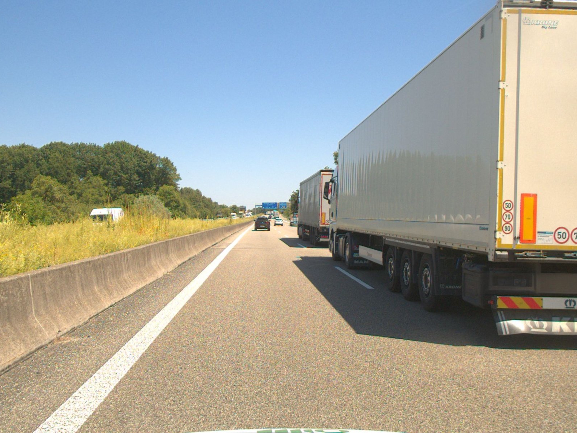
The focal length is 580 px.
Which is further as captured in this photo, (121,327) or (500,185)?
(121,327)

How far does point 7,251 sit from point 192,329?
2550 mm

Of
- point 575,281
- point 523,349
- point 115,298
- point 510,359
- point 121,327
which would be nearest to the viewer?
point 510,359

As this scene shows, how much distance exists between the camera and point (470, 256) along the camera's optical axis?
8.33 m

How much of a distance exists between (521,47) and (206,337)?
4951 millimetres

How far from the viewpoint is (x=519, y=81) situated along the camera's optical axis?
6.51 metres

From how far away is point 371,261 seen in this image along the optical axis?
54.8ft

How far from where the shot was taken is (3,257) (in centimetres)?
703

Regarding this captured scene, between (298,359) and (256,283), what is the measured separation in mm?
7385

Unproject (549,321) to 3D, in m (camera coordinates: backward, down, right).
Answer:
(-6.06, 1.03, 2.68)

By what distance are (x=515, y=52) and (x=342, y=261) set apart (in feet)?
46.9

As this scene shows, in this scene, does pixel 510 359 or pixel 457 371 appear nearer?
pixel 457 371

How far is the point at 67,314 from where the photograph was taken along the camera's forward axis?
7.70 meters

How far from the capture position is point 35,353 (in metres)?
6.29

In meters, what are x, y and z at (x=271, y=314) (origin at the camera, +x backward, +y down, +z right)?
(-9.28, 1.49, -0.27)

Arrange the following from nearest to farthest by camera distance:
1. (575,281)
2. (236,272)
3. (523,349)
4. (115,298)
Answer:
(523,349) → (575,281) → (115,298) → (236,272)

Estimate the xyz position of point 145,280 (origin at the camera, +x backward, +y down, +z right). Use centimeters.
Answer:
(-1296, 136, -319)

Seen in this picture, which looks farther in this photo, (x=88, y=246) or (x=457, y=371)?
(x=88, y=246)

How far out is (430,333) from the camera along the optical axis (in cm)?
790

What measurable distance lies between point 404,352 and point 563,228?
216 cm

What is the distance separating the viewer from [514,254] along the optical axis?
6.69 m

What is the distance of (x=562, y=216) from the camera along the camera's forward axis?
5934mm

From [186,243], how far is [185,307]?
11646mm
